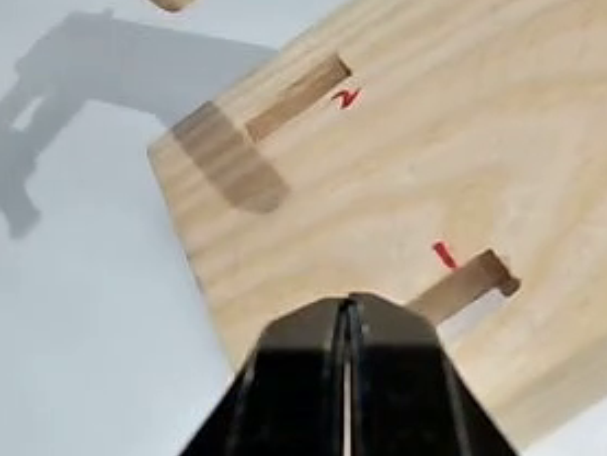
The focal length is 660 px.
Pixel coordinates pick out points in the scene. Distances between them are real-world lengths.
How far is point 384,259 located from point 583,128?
0.056 m

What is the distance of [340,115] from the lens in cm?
20.2

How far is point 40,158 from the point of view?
308 mm

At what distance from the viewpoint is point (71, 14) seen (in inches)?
14.25

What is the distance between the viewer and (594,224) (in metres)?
0.141

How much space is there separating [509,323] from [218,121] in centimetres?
12.8

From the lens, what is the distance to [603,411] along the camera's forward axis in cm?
14.3

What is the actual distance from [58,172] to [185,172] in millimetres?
97

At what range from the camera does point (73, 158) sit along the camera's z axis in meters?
0.297

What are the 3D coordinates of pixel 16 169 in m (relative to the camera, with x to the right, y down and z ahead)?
(-0.129, -0.026, 0.313)

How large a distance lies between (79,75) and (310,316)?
27.4cm

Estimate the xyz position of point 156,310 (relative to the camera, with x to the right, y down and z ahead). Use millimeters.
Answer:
(-49, 28, 226)

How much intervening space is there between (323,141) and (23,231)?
151mm

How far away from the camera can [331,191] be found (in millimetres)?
187

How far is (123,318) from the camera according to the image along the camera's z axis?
231mm

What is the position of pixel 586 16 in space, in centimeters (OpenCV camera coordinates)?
(7.3, -5.4, 17.1)

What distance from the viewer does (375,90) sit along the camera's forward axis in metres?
0.199

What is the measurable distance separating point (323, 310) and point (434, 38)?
0.130 m
